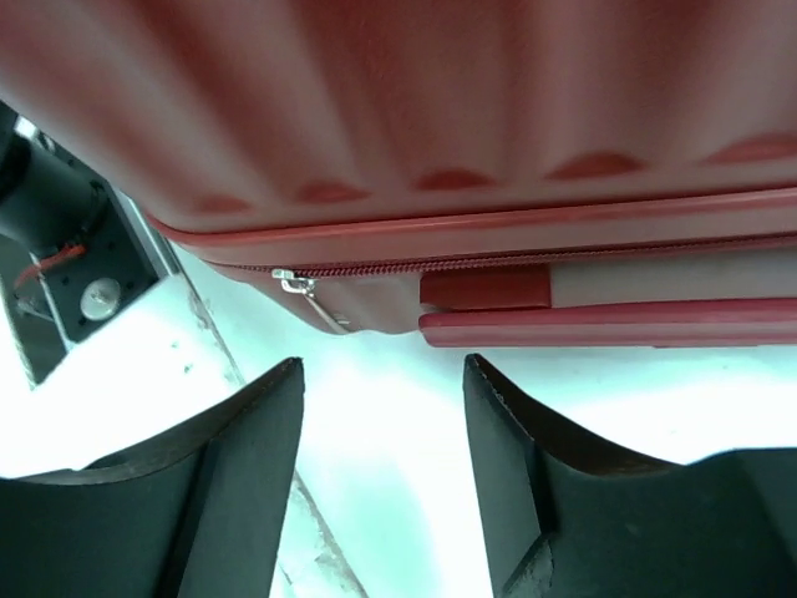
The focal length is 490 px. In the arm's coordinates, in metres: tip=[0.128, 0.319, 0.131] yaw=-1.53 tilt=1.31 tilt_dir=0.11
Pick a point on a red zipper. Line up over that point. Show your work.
Red zipper: pixel (402, 267)
Where the gripper would land: (445, 427)
Gap right in the picture ≈ 0.009 m (as if seen from straight overhead; perspective puts the point's pixel left of the landing spot)
Gap up in the picture ≈ 0.027 m
Picture right, in the arm's axes = (cos(yaw), sin(yaw)) = (cos(-1.53), sin(-1.53)) = (0.041, -0.999)
Picture up, in the arm's axes = (-sin(yaw), cos(yaw)) = (0.999, 0.041)
Move = gap right × picture right + gap up × picture up = 0.009 × (0.041, -0.999) + 0.027 × (0.999, 0.041) = (0.027, -0.008) m
Goal = tip + move = (0.128, 0.319) + (0.027, -0.008) = (0.155, 0.311) m
Length of the move = √(0.027² + (-0.008)²) = 0.028 m
Lined up already (within 0.02 m)? 0.028 ≥ 0.02, so no
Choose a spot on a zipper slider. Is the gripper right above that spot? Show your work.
Zipper slider: pixel (294, 285)
Where the gripper would land: (445, 427)
Gap right in the picture ≈ -0.026 m
Gap up in the picture ≈ 0.026 m
Picture right, in the arm's axes = (cos(yaw), sin(yaw)) = (cos(-1.53), sin(-1.53)) = (0.041, -0.999)
Picture up, in the arm's axes = (-sin(yaw), cos(yaw)) = (0.999, 0.041)
Move = gap right × picture right + gap up × picture up = -0.026 × (0.041, -0.999) + 0.026 × (0.999, 0.041) = (0.025, 0.027) m
Goal = tip + move = (0.128, 0.319) + (0.025, 0.027) = (0.153, 0.346) m
Length of the move = √(0.025² + 0.027²) = 0.037 m
Lined up (within 0.02 m)? 0.037 ≥ 0.02, so no
